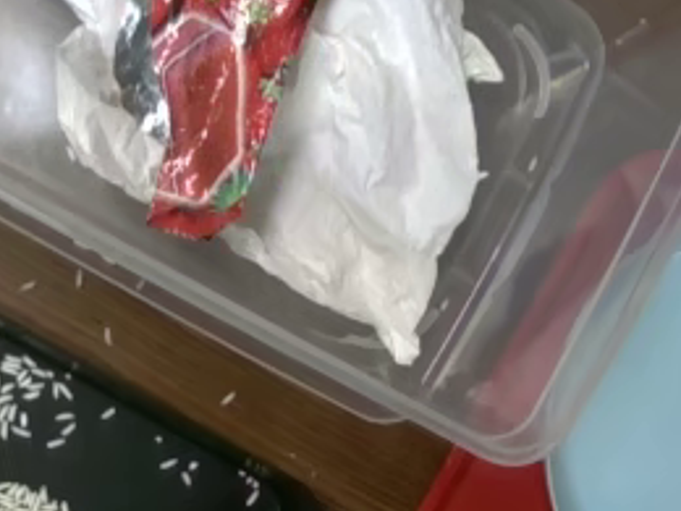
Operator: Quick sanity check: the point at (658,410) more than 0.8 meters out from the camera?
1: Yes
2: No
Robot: 2
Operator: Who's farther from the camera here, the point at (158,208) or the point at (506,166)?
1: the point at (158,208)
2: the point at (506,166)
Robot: 2
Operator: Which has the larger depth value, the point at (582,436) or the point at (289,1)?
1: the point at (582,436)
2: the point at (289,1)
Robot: 1
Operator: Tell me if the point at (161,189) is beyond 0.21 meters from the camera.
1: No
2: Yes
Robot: 2
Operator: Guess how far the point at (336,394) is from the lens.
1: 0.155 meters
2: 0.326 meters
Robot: 2
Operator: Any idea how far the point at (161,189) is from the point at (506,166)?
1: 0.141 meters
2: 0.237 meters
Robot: 1
